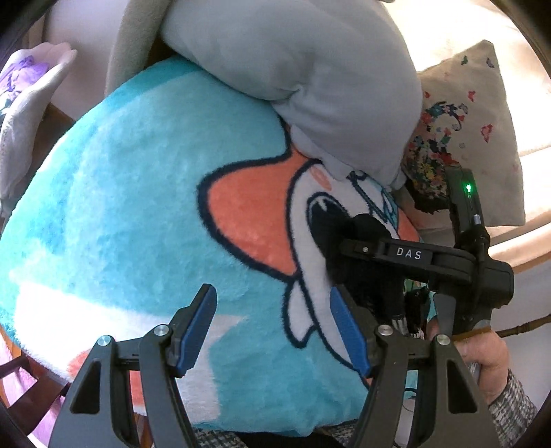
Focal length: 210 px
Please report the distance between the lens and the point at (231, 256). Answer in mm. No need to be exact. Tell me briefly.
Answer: Around 162 millimetres.
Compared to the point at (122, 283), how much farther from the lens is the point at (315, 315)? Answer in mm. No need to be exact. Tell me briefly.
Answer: Roughly 80 millimetres farther from the camera.
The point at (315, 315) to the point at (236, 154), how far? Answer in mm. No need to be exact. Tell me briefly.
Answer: ~170 millimetres
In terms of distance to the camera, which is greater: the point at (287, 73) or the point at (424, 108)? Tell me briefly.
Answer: I think the point at (424, 108).
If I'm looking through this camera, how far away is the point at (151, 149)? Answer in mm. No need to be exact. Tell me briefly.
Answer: Approximately 143 millimetres.
